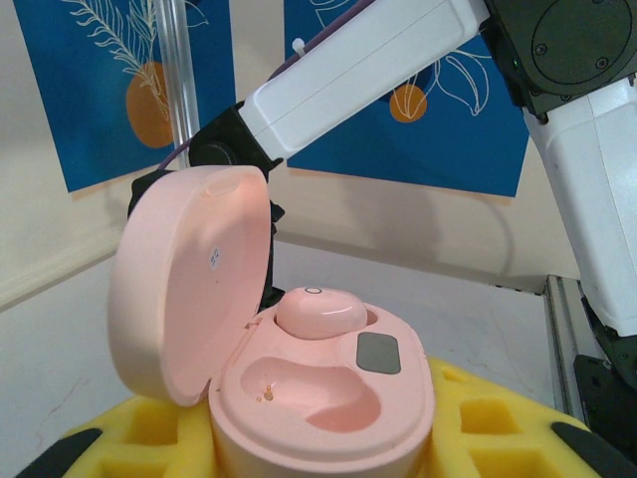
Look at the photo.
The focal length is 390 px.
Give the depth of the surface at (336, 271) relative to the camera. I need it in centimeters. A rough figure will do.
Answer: 66
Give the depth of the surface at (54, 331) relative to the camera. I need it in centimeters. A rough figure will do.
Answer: 51
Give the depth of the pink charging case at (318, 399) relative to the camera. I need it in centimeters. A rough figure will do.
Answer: 7
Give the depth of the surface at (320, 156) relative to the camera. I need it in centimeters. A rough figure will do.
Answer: 75
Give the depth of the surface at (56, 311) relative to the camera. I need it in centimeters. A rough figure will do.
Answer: 55
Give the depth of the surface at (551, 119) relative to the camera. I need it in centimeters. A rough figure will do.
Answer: 26
